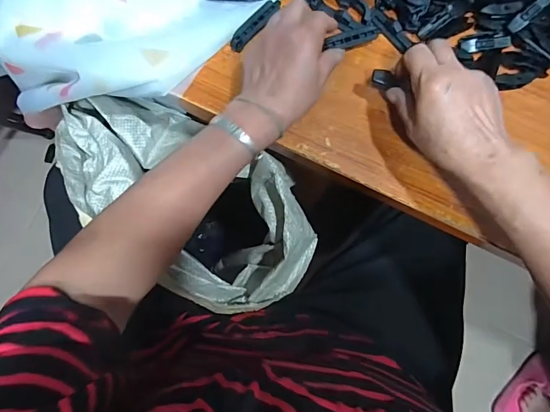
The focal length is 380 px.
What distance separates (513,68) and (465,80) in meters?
0.156

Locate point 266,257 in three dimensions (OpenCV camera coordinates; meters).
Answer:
(-0.013, 0.071, 0.541)

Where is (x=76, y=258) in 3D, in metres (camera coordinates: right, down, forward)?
(-0.151, 0.039, 0.279)

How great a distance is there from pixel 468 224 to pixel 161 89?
14.24 inches

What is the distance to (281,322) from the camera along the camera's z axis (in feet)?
1.520

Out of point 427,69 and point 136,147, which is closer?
point 427,69

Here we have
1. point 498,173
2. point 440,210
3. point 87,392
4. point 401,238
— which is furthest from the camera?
point 401,238

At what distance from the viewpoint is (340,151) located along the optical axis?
41.2cm

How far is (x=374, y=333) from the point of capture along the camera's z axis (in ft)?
1.587

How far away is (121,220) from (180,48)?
23.4cm

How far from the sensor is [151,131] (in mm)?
538

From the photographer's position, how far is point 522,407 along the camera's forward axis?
920 mm

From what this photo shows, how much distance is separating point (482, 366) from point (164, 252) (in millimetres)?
970

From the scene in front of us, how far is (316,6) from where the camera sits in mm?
425

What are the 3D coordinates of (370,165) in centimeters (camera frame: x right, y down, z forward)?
(10.3, -4.5, 41.3)

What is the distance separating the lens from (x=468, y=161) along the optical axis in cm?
31.9

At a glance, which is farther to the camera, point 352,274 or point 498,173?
point 352,274

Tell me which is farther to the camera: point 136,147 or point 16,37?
point 136,147

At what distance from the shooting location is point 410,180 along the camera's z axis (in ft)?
1.346

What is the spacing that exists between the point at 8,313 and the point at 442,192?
1.308ft

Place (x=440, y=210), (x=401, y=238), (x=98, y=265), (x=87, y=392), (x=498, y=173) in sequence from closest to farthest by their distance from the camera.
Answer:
1. (x=87, y=392)
2. (x=98, y=265)
3. (x=498, y=173)
4. (x=440, y=210)
5. (x=401, y=238)

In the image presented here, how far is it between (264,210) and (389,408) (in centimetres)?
25.9

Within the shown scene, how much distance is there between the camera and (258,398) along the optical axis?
266mm
